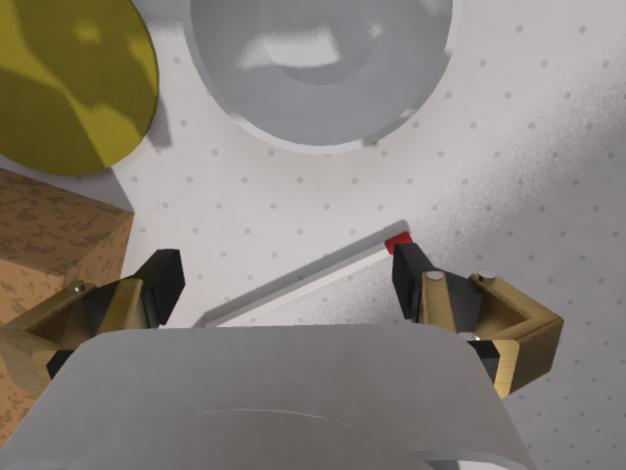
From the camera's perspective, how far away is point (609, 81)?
16.9 cm

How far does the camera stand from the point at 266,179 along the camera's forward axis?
0.609 ft

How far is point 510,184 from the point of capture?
0.19 meters

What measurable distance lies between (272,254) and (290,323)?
39 mm

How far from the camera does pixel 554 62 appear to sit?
167mm

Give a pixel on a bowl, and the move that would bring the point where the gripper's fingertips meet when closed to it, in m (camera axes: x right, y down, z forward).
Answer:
(321, 65), offset (0.012, -0.076, 0.012)

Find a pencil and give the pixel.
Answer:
[312, 282]

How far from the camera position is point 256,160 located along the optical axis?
182 mm

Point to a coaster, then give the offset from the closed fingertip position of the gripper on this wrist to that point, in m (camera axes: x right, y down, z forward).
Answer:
(74,83), offset (-0.084, -0.070, 0.015)

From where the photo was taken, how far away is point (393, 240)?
190mm

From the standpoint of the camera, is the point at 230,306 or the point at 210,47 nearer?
the point at 210,47

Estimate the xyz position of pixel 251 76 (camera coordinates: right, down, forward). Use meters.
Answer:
(-0.023, -0.059, 0.159)

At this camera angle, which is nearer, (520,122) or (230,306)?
(520,122)

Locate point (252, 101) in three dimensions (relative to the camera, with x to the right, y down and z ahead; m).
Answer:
(-0.022, -0.049, 0.156)

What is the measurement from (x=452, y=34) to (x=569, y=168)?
8.8 cm

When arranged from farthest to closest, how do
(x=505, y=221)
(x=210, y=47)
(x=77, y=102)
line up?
(x=505, y=221)
(x=77, y=102)
(x=210, y=47)

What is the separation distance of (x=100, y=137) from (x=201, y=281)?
77 millimetres

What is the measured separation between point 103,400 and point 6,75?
155mm

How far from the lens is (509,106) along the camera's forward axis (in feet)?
0.57

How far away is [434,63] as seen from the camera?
14.1cm
